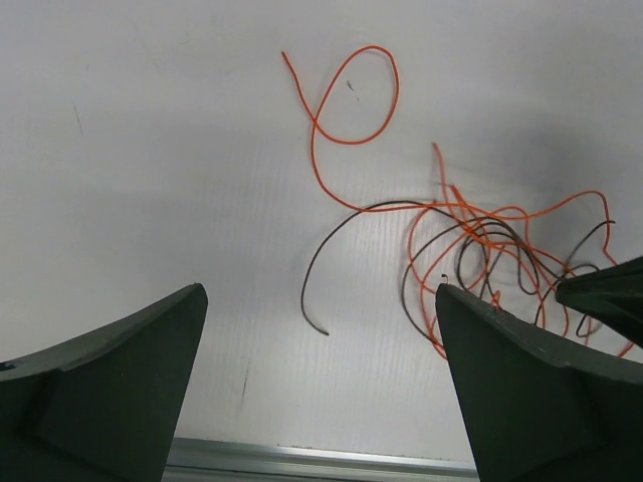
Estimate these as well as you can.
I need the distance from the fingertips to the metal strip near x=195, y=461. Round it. 0.23 meters.
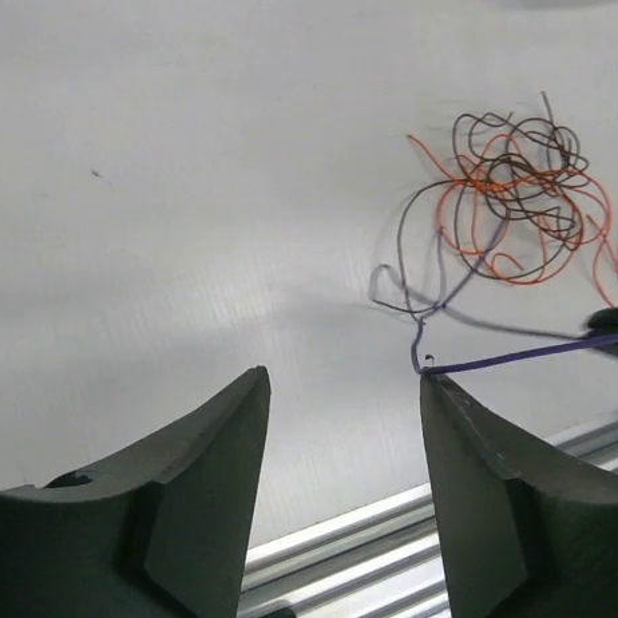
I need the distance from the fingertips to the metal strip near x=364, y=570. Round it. 0.30 meters.
